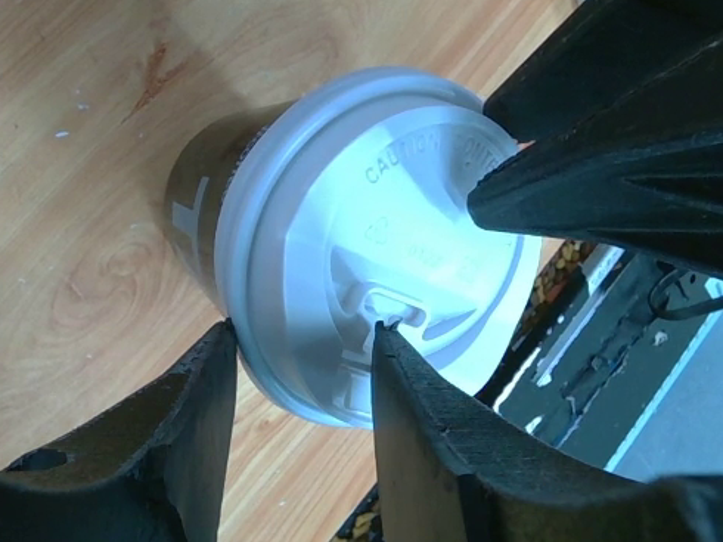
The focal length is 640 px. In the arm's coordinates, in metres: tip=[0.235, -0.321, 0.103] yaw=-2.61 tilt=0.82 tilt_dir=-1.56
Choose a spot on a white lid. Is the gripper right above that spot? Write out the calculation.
White lid: at (351, 247)
Going straight down, the gripper lands at: (303, 336)
Offset right in the image: about 0.006 m
Offset up in the image: about 0.022 m
Image right, in the arm's axes = (cos(yaw), sin(yaw)) = (cos(-2.61), sin(-2.61)) = (-0.862, -0.507)
Image up, in the arm's axes = (-sin(yaw), cos(yaw)) = (0.507, -0.862)
Move = offset right * image right + offset up * image up = 0.006 * (-0.862, -0.507) + 0.022 * (0.507, -0.862) = (0.006, -0.022) m
Target = tip + move = (0.235, -0.321) + (0.006, -0.022) = (0.241, -0.343) m
Length of the move = sqrt(0.006^2 + (-0.022)^2) = 0.023 m
Lined up (within 0.02 m)? 0.023 >= 0.02, so no
